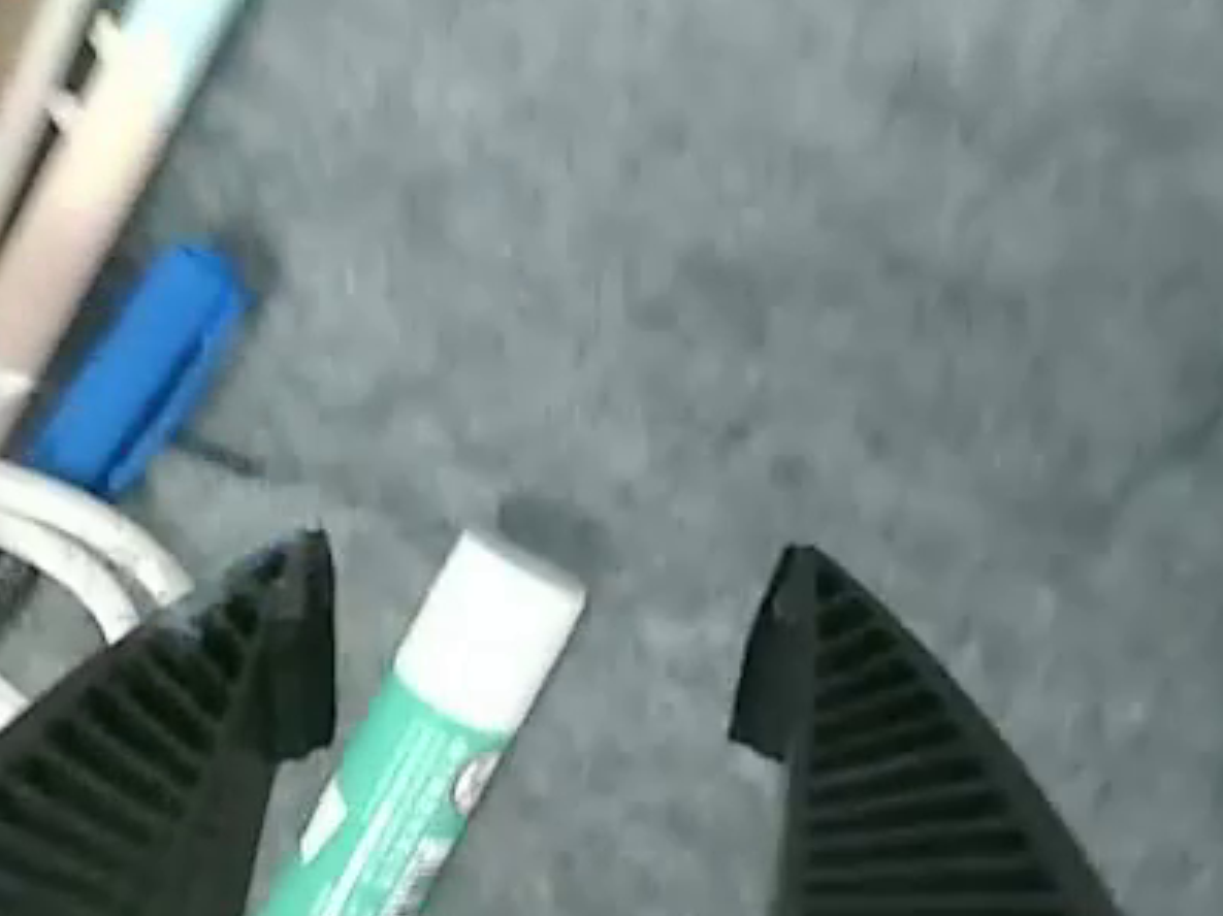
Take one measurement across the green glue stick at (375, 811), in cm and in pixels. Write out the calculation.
Real size ≈ 2.0 cm
Endpoints: (327, 786), (450, 852)
Size in pixels = √((450 − 327)² + (852 − 786)²) = 140 px
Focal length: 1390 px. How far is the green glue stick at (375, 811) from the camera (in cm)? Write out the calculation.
Distance from the camera = focal length × real size ÷ size in pixels = 1390 × 2.0 ÷ 140 = 19.9 cm
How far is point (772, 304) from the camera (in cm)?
20.9
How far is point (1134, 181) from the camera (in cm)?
21.0
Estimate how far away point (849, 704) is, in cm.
10.7
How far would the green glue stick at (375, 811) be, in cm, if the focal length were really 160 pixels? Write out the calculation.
Distance from the camera = focal length × real size ÷ size in pixels = 160 × 2.0 ÷ 140 = 2.3 cm
